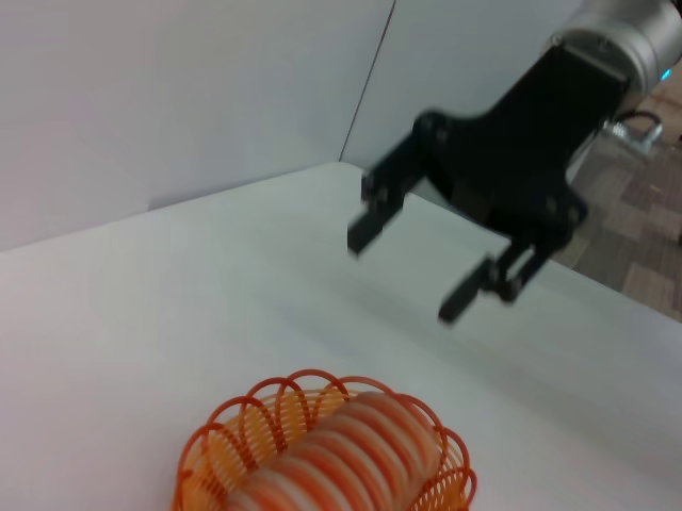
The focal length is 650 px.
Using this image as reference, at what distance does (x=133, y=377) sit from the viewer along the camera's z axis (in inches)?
15.79

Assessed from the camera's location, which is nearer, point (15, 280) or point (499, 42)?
point (15, 280)

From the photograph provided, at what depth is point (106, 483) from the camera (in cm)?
32.9

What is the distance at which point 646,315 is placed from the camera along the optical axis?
75.8 centimetres

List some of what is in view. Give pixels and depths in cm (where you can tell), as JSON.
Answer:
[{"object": "basket", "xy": [286, 393], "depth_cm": 36.4}, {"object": "bread", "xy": [346, 459]}]

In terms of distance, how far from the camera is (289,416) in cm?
36.0

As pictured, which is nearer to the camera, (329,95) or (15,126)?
(15,126)

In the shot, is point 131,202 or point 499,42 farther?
point 499,42

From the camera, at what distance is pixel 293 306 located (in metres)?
0.533

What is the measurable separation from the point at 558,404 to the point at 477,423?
97mm

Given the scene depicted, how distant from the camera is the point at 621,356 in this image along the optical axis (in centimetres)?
64.3

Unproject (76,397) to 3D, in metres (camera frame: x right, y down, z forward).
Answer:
(-0.146, 0.079, 0.373)

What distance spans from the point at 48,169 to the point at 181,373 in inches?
7.18

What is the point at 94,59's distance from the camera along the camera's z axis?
1.492 ft

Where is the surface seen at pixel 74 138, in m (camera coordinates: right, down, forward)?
(-0.189, -0.087, 0.476)

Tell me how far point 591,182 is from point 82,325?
12.216 feet

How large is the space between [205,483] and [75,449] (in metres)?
0.086

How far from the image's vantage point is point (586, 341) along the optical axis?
64.8cm
